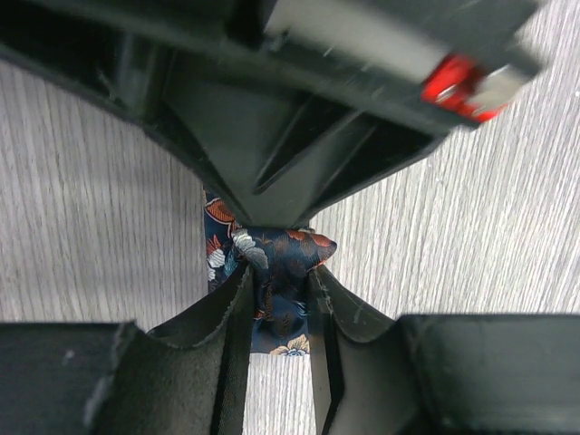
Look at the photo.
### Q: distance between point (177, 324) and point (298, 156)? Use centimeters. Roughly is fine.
5cm.

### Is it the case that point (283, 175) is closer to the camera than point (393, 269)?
Yes.

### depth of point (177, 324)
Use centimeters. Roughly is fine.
8cm.

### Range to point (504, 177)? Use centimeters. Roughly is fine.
17cm.

